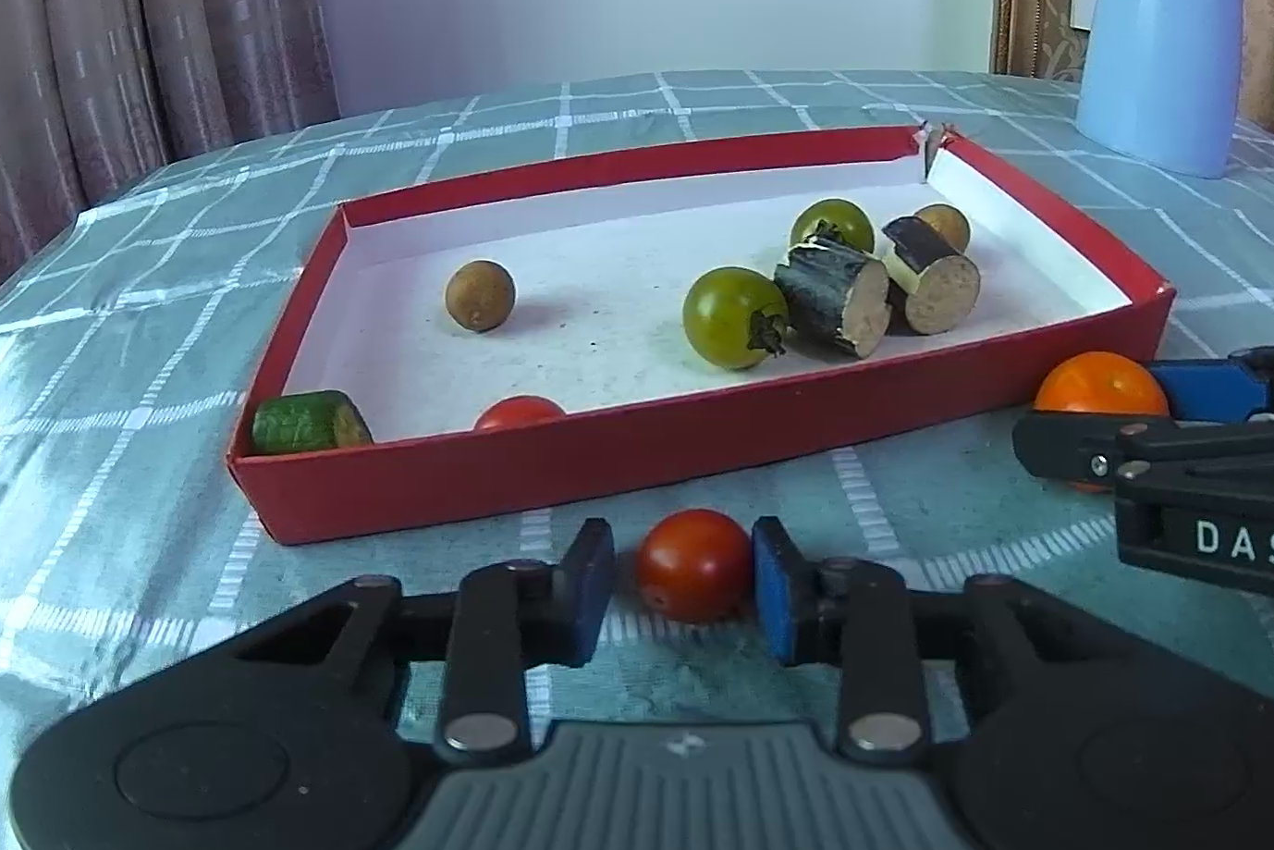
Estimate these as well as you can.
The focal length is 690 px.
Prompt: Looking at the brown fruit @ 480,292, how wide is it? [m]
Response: About 0.026 m.

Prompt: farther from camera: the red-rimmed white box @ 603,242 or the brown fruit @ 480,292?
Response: The red-rimmed white box.

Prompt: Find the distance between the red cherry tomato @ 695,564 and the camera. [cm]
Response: About 14.0 cm.

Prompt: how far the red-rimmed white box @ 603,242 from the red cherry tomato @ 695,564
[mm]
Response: About 202 mm.

